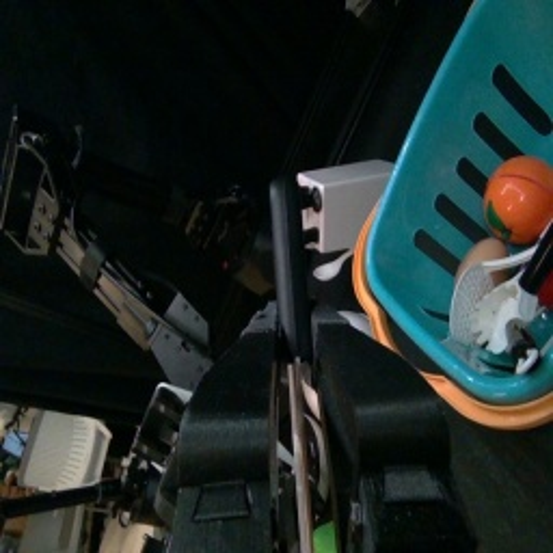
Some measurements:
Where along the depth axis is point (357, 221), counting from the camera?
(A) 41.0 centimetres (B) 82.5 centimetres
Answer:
A
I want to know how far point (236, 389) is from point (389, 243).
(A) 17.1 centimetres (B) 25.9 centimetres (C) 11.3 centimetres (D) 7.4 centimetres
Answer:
B
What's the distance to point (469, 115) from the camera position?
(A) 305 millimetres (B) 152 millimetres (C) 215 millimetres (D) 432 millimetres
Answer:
A
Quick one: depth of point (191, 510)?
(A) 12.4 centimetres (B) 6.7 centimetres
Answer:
B
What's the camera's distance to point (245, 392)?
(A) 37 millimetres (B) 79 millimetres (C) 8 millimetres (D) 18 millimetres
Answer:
B
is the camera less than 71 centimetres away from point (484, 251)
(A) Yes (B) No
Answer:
A
